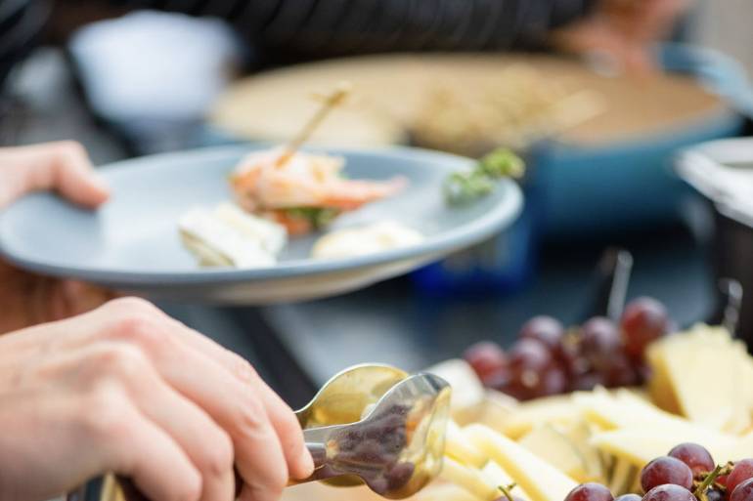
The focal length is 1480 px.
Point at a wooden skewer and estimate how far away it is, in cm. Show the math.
Position in the image: (315, 121)
Edge pixels: (276, 166), (349, 82)
Apparent size = √((349 - 276)² + (166 - 82)²) = 111 px
Real size ≈ 5.7 cm
Depth = focal length × real size / apparent size = 1480 × 5.7 / 111 = 76.0 cm
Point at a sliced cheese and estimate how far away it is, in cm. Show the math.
Position in the image: (658, 442)
Edge pixels: (592, 442), (734, 444)
Apparent size = √((734 - 592)² + (444 - 442)²) = 142 px
Real size ≈ 5.4 cm
Depth = focal length × real size / apparent size = 1480 × 5.4 / 142 = 56.3 cm
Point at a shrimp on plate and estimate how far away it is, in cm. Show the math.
Position in the image: (303, 188)
Edge pixels: (231, 185), (399, 190)
Apparent size = √((399 - 231)² + (190 - 185)²) = 168 px
Real size ≈ 8.7 cm
Depth = focal length × real size / apparent size = 1480 × 8.7 / 168 = 76.6 cm
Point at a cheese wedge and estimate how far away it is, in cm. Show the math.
Position in the image: (695, 373)
Edge pixels: (681, 333), (724, 428)
Apparent size = √((724 - 681)² + (428 - 333)²) = 104 px
Real size ≈ 4.4 cm
Depth = focal length × real size / apparent size = 1480 × 4.4 / 104 = 62.6 cm
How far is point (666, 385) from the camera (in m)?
0.632
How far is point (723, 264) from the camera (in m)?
0.721
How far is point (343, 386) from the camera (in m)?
0.546
